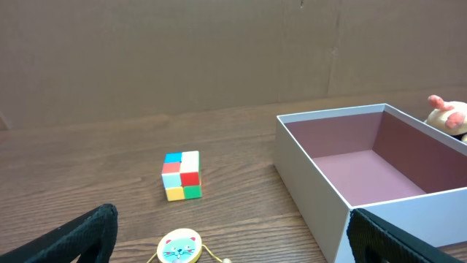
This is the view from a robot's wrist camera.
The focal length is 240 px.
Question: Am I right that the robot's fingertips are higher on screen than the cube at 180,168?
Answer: no

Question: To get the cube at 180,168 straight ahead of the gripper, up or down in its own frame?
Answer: down

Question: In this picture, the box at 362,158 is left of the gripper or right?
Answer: right

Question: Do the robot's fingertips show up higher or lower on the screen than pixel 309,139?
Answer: lower

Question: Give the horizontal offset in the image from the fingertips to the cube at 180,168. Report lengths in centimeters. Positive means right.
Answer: -7.2

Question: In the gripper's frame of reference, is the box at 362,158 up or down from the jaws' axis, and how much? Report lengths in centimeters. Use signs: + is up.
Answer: -14.9

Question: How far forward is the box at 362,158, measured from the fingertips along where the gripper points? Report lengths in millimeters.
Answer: 279

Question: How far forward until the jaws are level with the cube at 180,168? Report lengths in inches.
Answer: 7.8

